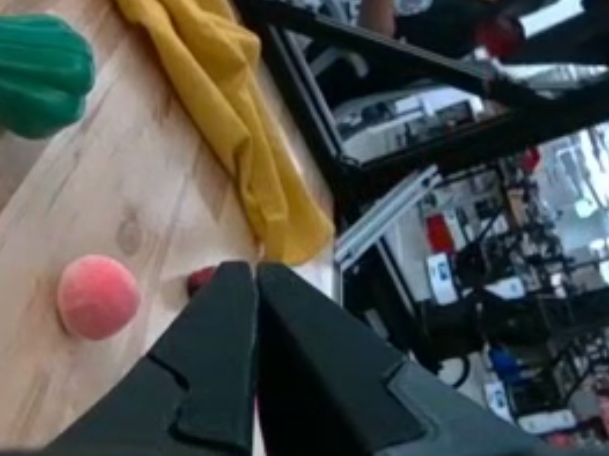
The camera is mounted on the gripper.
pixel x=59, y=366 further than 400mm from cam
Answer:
Nope
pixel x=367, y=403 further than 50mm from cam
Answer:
Yep
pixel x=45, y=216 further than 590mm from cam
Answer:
Nope
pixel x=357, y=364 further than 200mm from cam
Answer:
Nope
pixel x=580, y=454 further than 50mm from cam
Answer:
Nope
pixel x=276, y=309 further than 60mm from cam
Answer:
Yep
